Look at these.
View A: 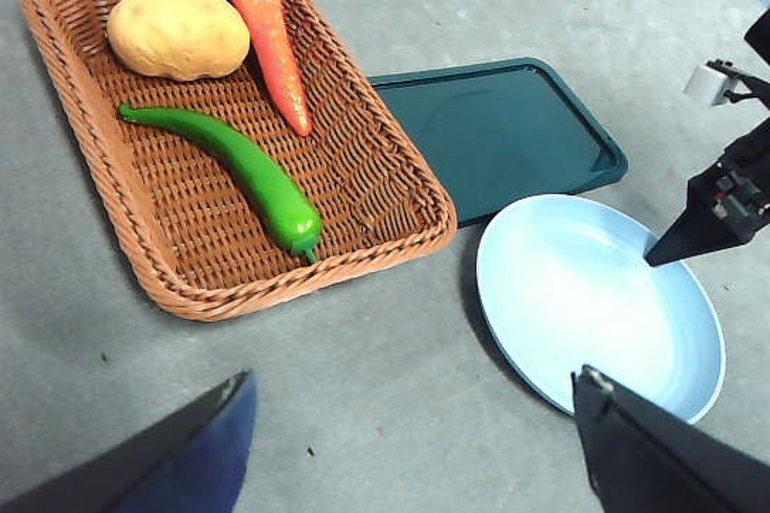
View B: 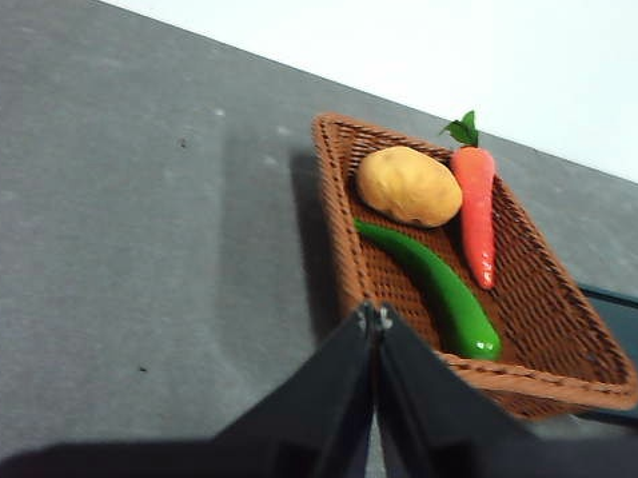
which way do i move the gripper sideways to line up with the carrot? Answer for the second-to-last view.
left
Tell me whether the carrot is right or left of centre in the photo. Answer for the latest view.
right
